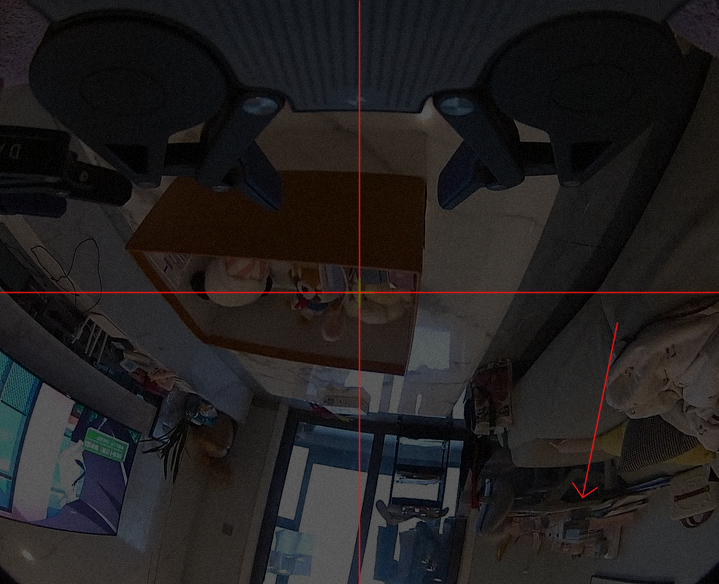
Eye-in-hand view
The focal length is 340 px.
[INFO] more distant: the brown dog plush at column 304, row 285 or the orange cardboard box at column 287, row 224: The brown dog plush.
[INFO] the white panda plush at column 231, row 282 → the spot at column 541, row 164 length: 37cm.
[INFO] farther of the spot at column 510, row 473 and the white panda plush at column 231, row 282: The spot at column 510, row 473.
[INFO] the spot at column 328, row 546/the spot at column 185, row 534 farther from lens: The spot at column 328, row 546.
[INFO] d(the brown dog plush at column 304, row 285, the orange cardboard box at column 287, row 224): 12cm.
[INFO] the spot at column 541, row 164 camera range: 8cm.
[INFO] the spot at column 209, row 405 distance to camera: 204cm.
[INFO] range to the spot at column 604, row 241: 78cm.
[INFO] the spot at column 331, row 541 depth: 229cm.
